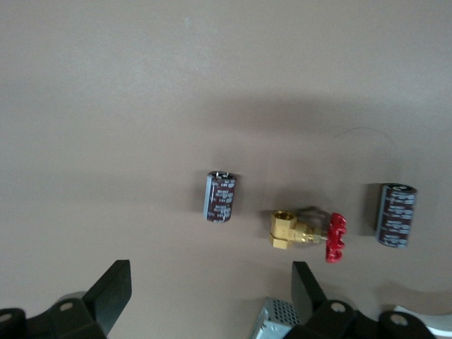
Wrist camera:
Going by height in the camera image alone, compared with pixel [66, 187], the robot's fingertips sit lower.
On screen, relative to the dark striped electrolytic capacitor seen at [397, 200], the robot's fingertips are lower.
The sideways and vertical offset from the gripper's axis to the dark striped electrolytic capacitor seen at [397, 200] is 0.177m to the right and 0.025m up.
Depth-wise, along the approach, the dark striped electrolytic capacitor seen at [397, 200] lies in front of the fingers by 0.106m.
